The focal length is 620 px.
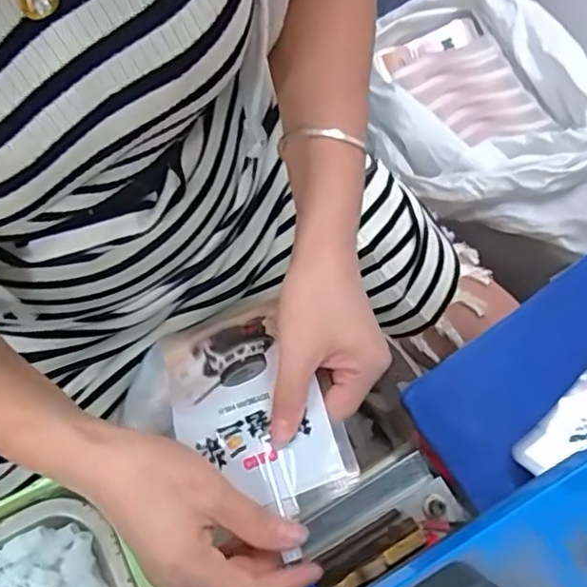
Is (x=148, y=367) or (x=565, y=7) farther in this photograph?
(x=565, y=7)

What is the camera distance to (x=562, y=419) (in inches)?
16.64

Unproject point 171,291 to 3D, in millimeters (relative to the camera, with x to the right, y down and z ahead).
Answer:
(-102, -1, 521)

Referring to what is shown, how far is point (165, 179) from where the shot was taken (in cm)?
43.6

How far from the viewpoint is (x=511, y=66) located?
35.70 inches

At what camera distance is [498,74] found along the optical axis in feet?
2.997

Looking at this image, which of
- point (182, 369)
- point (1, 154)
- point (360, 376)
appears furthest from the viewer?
point (182, 369)

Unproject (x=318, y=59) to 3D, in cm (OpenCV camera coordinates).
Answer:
(1.5, -14.3, 38.2)

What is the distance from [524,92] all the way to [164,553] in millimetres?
830

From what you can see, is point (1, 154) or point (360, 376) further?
point (360, 376)

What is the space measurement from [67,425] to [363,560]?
19.7 cm

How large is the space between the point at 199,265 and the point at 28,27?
0.295m

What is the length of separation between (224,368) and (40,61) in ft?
0.677

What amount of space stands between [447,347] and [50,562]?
1.252 feet

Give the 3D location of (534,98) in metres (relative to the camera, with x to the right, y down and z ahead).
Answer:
(0.343, -0.278, 0.891)

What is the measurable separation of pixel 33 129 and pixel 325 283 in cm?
17.0

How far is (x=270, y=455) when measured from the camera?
14.20 inches

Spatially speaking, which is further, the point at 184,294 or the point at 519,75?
the point at 519,75

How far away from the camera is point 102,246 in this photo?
0.427 meters

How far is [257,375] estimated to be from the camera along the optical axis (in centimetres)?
37.9

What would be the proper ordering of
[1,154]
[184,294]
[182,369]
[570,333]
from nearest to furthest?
[1,154]
[182,369]
[570,333]
[184,294]

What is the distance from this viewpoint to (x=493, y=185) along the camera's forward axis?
2.715 feet

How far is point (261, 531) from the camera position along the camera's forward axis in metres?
0.322
